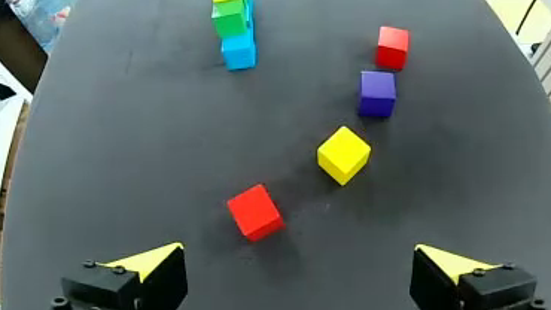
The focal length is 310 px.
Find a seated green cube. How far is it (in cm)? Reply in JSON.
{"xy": [228, 17], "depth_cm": 28.6}
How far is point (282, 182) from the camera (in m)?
0.263
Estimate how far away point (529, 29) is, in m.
1.387
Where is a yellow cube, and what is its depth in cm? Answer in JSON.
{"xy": [344, 154], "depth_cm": 24.0}
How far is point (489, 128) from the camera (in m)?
0.271
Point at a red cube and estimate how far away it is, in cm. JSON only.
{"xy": [258, 218], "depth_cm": 22.0}
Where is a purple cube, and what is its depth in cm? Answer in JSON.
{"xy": [377, 84], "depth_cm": 26.9}
